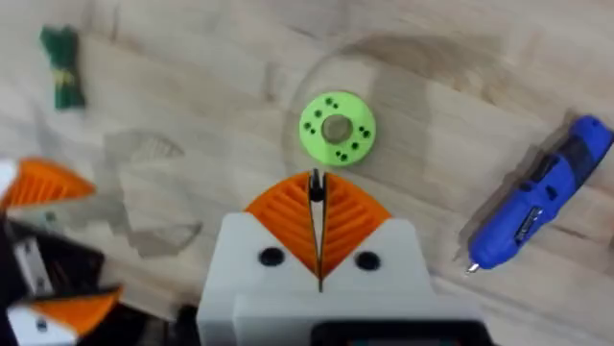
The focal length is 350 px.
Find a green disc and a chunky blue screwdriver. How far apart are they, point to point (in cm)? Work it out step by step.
Green disc: pixel (338, 120), depth: about 42.4 cm
Chunky blue screwdriver: pixel (530, 208), depth: about 39.4 cm
Offset across the image: about 23.6 cm
Depth offset = 42.4 - 39.4 = 3.0 cm
Total distance = sqrt(offset across the image^2 + depth offset^2) = sqrt(23.6^2 + 3.0^2) = 23.8 cm
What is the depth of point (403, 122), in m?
0.420
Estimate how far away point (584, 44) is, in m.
0.384
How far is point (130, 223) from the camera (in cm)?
48.0
